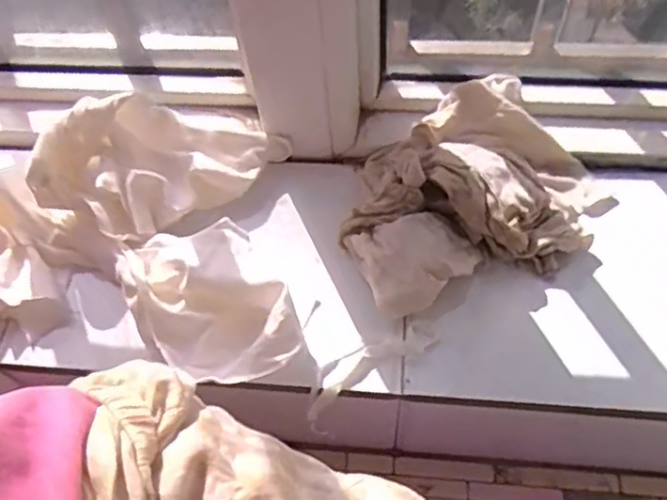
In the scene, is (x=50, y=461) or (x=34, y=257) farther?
(x=34, y=257)

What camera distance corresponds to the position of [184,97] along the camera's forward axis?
0.591 m

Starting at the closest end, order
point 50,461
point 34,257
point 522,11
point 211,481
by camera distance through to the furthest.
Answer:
point 50,461 → point 211,481 → point 34,257 → point 522,11

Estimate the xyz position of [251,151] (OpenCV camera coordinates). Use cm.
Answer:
(-6.8, -8.1, 53.5)

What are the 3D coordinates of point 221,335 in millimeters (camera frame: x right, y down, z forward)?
(-81, 61, 465)

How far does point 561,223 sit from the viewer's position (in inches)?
19.50

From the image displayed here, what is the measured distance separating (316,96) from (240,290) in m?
0.175

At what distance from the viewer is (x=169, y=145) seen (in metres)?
0.541

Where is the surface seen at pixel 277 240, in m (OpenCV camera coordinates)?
(-0.045, -0.008, 0.516)

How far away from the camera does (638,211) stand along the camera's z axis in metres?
0.515

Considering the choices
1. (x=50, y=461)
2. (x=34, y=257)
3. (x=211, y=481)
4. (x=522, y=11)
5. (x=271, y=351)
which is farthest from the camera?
(x=522, y=11)

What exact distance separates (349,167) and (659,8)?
12.77 inches

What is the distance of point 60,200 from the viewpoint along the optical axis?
496 millimetres

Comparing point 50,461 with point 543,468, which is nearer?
point 50,461

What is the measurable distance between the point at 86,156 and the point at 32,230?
0.077 meters

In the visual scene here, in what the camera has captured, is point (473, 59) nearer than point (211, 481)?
No

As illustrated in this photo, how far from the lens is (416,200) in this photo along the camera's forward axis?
1.643ft

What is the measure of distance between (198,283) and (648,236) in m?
0.346

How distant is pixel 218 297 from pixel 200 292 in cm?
1.5

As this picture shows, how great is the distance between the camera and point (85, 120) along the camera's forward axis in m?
0.491

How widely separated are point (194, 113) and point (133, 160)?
3.46 inches

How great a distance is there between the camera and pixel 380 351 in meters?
0.465

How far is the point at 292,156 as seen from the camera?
0.558m
